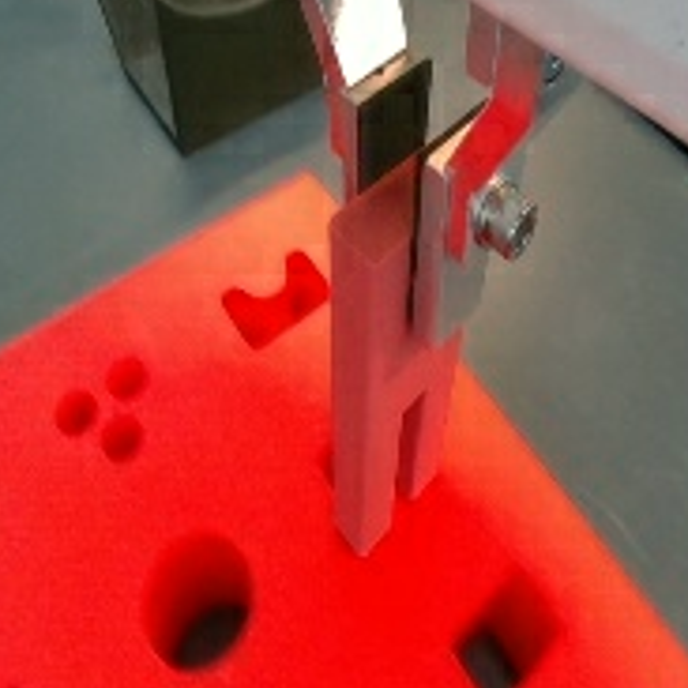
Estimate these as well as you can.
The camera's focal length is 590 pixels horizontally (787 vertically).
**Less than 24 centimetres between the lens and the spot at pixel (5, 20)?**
No

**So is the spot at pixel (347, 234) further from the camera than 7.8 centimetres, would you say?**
Yes

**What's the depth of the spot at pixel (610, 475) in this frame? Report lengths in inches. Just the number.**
10.8

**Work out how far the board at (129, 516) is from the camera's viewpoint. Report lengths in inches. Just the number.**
8.0

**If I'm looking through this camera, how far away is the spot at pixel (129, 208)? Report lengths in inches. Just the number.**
13.8

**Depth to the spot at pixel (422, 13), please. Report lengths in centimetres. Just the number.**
46.6

